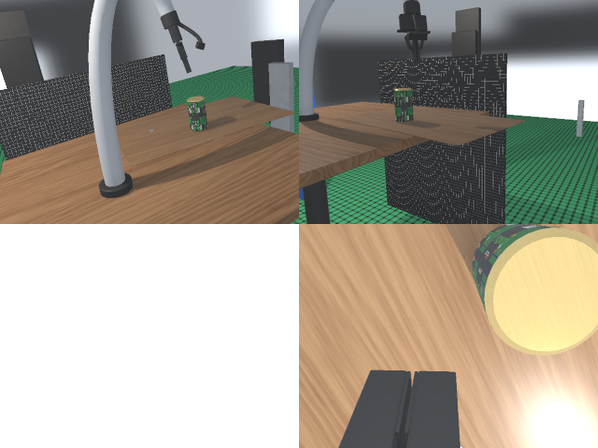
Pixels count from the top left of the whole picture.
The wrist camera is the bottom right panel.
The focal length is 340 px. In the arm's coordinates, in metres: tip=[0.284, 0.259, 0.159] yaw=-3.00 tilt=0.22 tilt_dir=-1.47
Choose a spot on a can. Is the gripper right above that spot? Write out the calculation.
Can: at (542, 286)
Spot straight below the gripper: (440, 274)
Error right in the image: about 0.055 m
Error up in the image: about 0.014 m (as if seen from straight overhead; perspective puts the point's pixel below the landing spot)
Image right, in the arm's axes = (cos(yaw), sin(yaw)) = (cos(-3.00), sin(-3.00)) = (-0.990, -0.141)
Image up, in the arm's axes = (-sin(yaw), cos(yaw)) = (0.141, -0.990)
Move = error right * image right + error up * image up = 0.055 * (-0.990, -0.141) + 0.014 * (0.141, -0.990) = (-0.052, -0.022) m
New position = tip + move = (0.284, 0.259) + (-0.052, -0.022) = (0.232, 0.237) m
Length of the move = sqrt((-0.052)^2 + (-0.022)^2) = 0.056 m
Lined up (within 0.02 m)? 0.056 >= 0.02, so no
